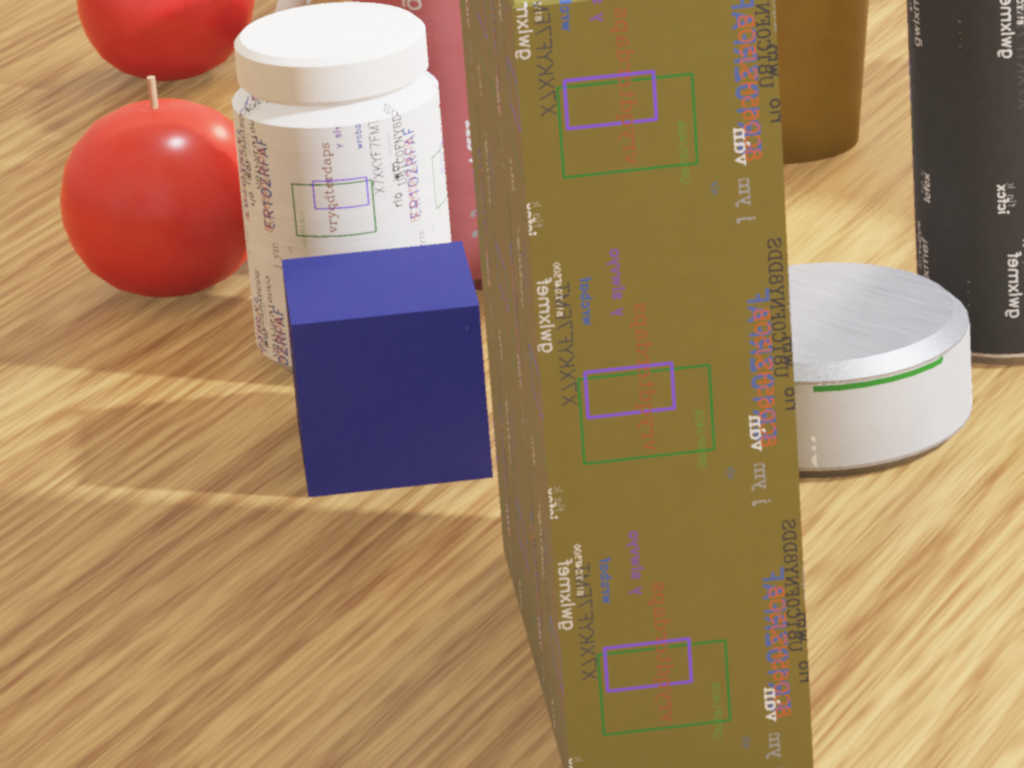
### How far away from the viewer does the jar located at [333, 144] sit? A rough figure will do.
4 ft

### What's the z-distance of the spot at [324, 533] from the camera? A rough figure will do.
4 ft

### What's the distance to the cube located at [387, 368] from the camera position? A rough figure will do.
4 ft

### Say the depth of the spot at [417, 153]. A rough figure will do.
4 ft

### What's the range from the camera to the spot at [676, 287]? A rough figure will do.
3 ft

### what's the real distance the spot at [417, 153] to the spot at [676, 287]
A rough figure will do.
1 ft

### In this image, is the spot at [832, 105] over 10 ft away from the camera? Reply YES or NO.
NO

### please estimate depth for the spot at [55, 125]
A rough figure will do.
5 ft

